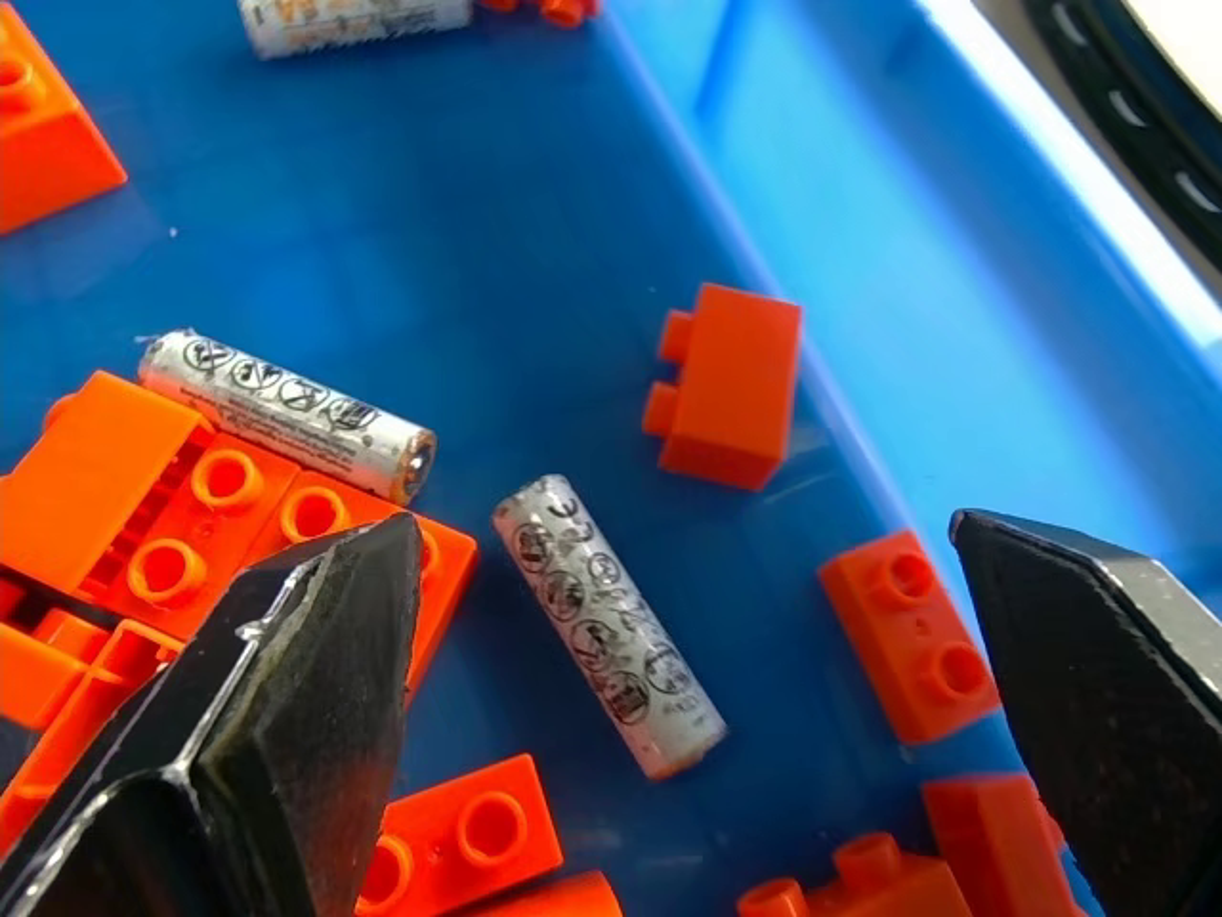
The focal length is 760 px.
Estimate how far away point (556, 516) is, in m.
0.117
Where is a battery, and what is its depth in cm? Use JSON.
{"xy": [655, 702], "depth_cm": 10.7}
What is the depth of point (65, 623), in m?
0.105
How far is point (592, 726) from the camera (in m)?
0.117
